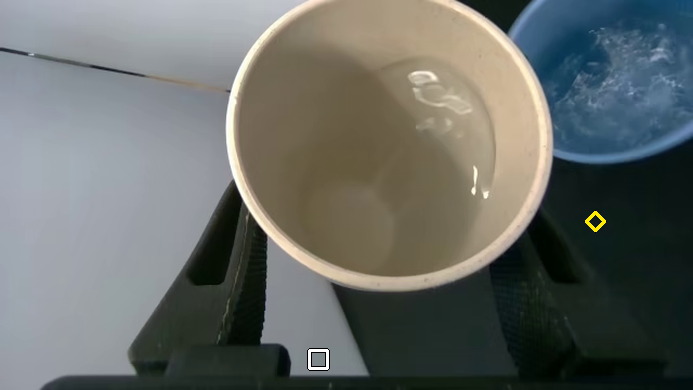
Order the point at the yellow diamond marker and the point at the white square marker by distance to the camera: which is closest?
the point at the yellow diamond marker
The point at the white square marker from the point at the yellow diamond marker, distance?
267 mm
